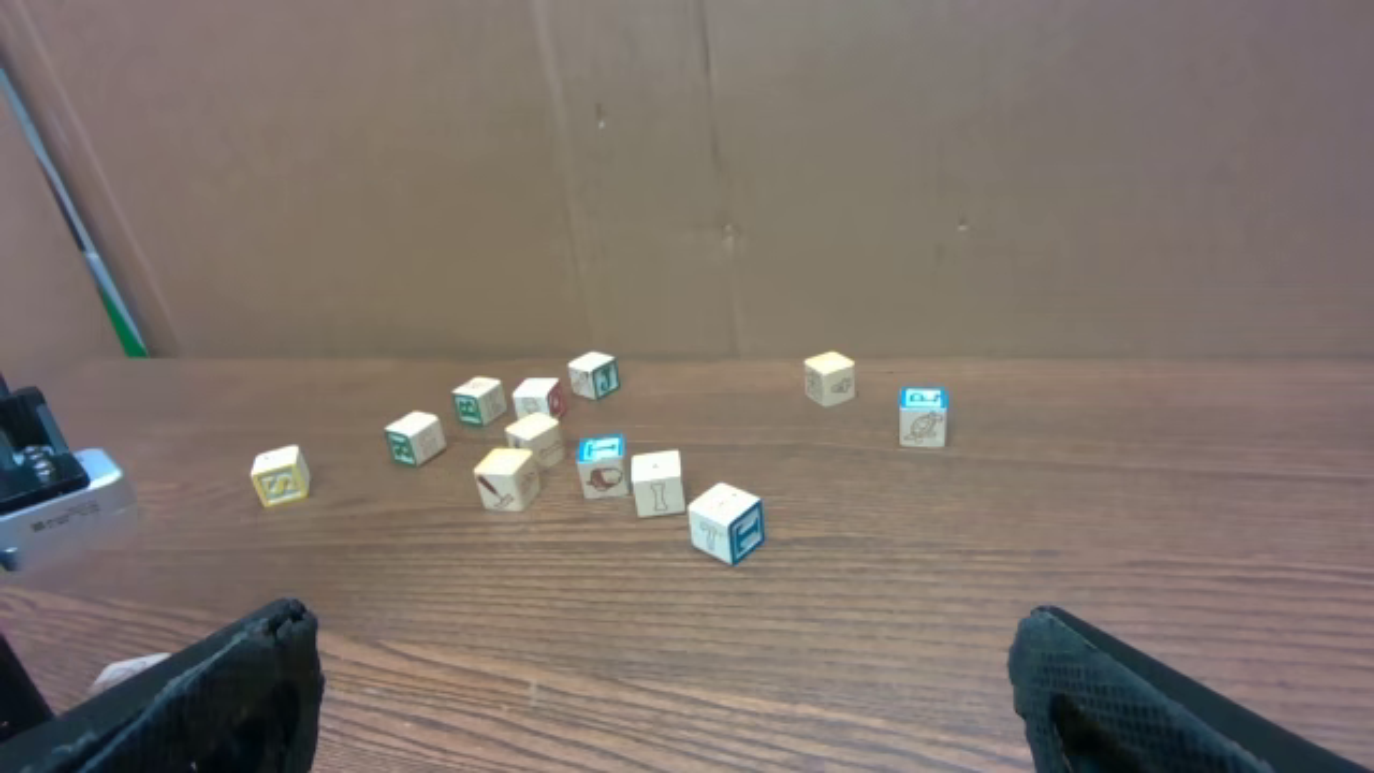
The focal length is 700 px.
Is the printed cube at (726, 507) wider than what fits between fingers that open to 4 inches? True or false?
False
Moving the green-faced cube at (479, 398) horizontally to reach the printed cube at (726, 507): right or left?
right
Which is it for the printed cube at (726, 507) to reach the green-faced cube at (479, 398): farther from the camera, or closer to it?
farther
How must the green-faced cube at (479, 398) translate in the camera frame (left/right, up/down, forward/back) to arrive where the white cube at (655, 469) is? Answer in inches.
right: 5.9 / down: 1.6 / back: 5.4
